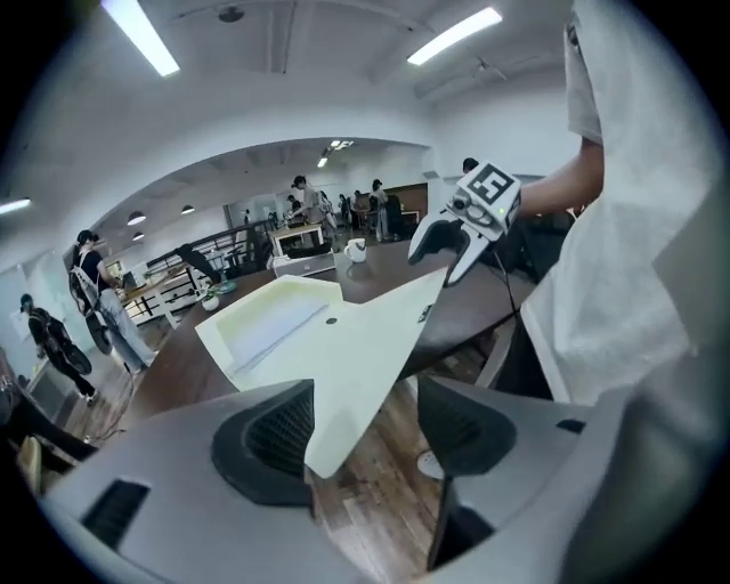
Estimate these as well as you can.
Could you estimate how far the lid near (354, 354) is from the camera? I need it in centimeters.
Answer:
30.5 centimeters, roughly.
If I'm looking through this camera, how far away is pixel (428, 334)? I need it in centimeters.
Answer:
That's 34.2 centimeters.
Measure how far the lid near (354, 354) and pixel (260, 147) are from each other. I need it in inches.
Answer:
About 124.5 inches.
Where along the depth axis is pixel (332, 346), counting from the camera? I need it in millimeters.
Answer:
The camera is 330 millimeters from pixel (332, 346).
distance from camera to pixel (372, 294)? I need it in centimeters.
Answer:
Estimated at 50.8 centimeters.
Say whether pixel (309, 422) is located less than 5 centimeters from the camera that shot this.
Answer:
no
